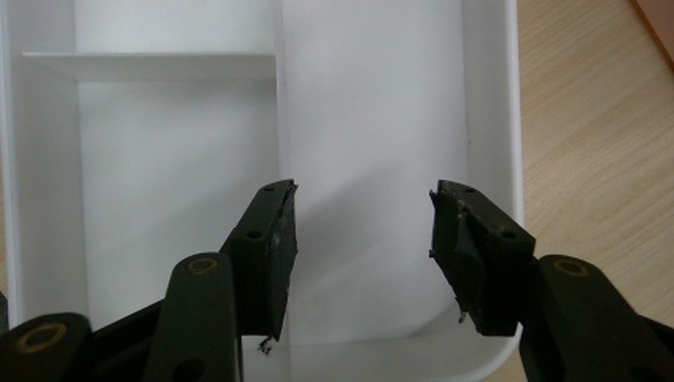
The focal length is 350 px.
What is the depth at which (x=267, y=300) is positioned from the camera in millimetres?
74

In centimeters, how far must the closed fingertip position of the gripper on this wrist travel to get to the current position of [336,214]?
2.6

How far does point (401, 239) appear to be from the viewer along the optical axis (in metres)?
0.14

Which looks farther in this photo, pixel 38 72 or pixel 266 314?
pixel 38 72

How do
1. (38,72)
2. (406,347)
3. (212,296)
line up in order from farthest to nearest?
(406,347), (38,72), (212,296)

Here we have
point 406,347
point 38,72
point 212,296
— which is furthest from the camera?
point 406,347

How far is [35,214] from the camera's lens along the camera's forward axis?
0.11 meters

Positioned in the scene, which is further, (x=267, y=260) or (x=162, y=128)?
(x=162, y=128)

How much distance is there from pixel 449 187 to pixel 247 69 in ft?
0.26

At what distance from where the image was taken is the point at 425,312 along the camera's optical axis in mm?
142

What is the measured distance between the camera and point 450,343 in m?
0.14

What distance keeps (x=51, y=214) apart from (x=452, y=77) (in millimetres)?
155

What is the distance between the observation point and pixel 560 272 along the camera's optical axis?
0.220 ft

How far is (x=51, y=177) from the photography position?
0.11 meters

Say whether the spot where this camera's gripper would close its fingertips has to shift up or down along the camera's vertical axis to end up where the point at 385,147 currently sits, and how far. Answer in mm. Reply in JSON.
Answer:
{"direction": "up", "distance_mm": 25}

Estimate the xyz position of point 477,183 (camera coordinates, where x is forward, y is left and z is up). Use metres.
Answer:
(0.137, -0.056, 0.003)

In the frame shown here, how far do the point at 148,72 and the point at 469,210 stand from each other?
0.378ft

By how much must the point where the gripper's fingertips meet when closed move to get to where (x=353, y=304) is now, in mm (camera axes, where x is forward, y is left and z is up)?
(25, 3, -38)

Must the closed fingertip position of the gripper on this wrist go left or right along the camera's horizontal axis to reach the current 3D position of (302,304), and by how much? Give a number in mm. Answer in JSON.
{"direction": "left", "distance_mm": 23}

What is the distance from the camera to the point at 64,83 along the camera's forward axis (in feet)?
0.40

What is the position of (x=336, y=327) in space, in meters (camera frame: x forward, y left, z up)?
(0.138, 0.000, -0.054)

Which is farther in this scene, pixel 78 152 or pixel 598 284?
pixel 78 152

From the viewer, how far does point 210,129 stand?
13.3cm

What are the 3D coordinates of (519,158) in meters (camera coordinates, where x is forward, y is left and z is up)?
(0.116, -0.061, 0.011)

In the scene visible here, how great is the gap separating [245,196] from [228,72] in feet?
0.15

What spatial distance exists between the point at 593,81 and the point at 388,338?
141 millimetres

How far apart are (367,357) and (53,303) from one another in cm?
10.9
